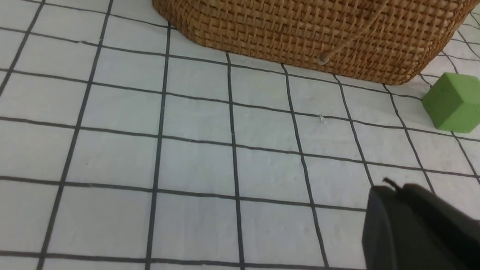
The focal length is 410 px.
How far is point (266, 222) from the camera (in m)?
0.228
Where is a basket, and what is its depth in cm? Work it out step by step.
Pixel: (319, 7)
Edges: (160, 14), (467, 14)
Span in the image = 467 - 160 = 307 px
Physical span ≈ 24.1 cm
Distance from the camera = focal length · physical span / span in the image = 410 · 24.1 / 307 = 32.2 cm
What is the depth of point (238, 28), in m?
0.310
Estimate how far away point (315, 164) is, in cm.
26.8
